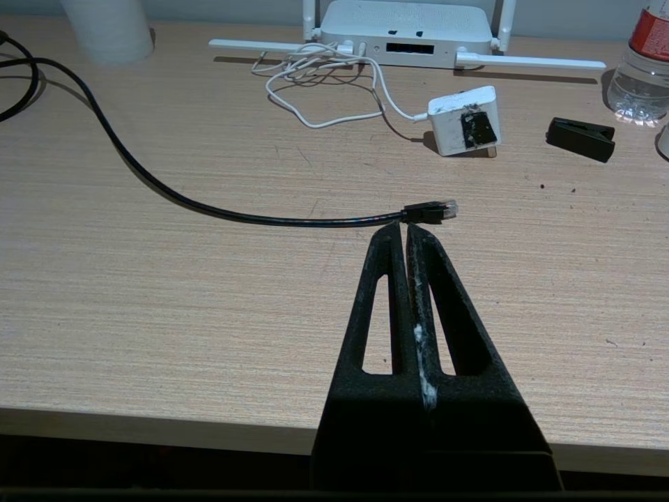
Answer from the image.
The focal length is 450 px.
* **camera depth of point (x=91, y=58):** 0.62 meters
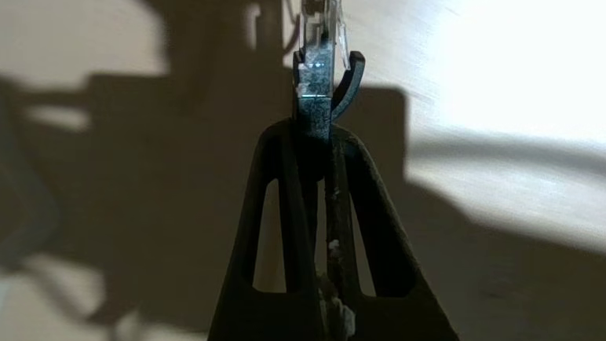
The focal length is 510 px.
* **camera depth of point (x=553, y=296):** 0.21 meters
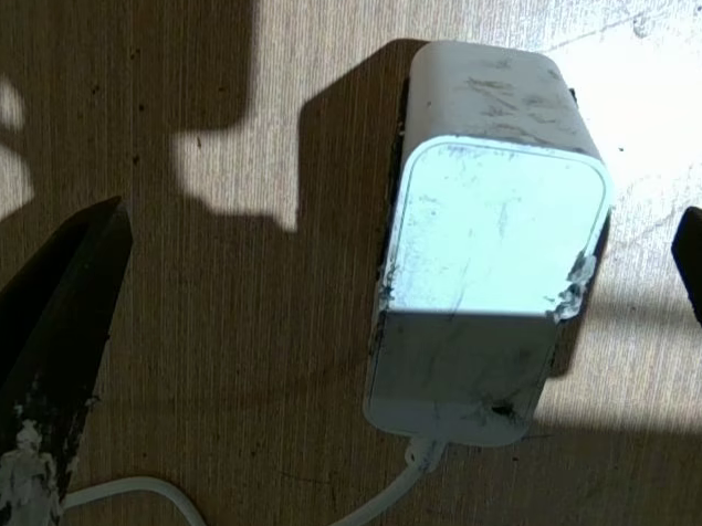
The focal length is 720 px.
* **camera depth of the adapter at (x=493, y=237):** 0.11 meters
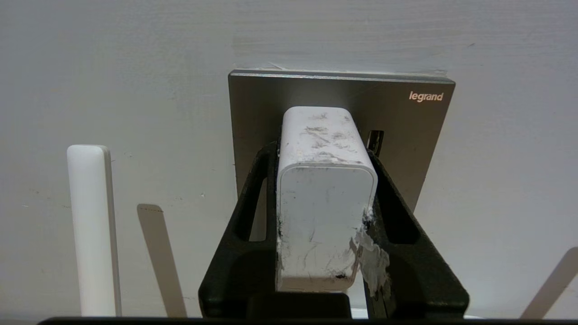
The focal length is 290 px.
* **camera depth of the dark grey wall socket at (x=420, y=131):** 0.13 meters
